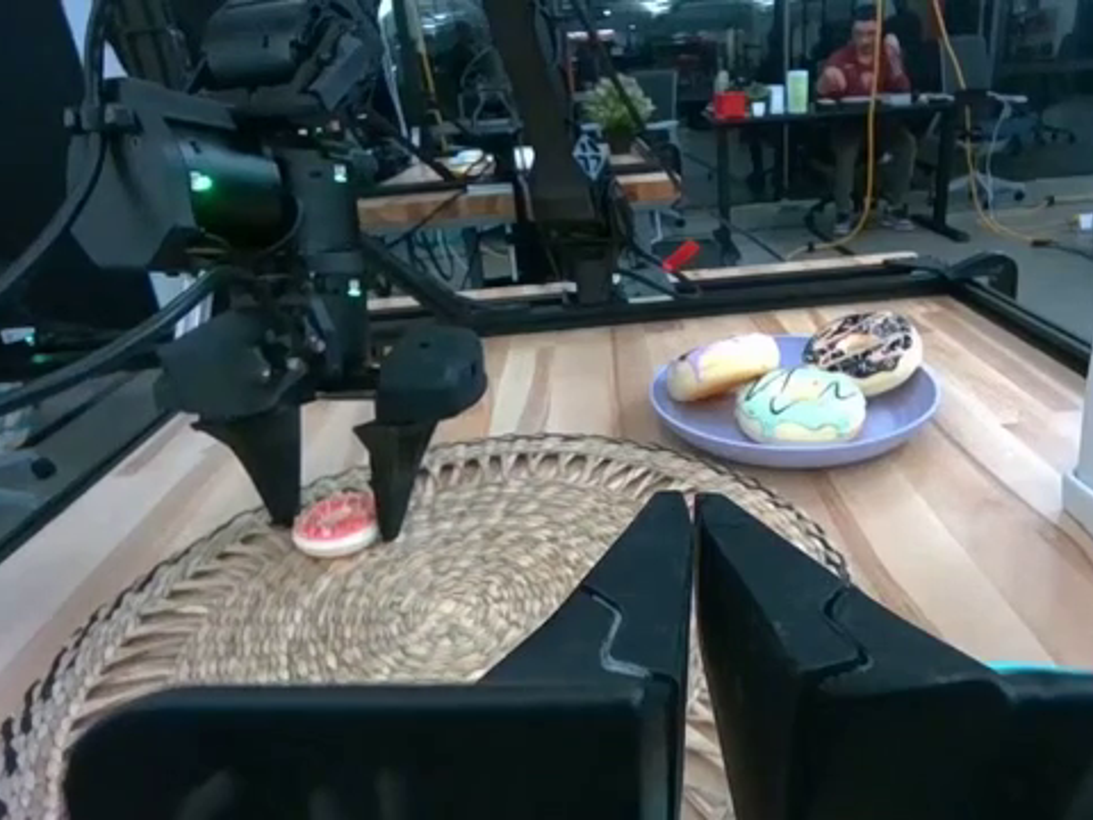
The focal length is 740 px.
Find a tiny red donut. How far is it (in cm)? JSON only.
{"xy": [333, 531], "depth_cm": 39.6}
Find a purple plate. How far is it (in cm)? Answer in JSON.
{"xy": [704, 420], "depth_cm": 51.5}
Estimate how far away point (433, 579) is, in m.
0.375
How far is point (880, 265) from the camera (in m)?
0.810
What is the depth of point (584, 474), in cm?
46.6
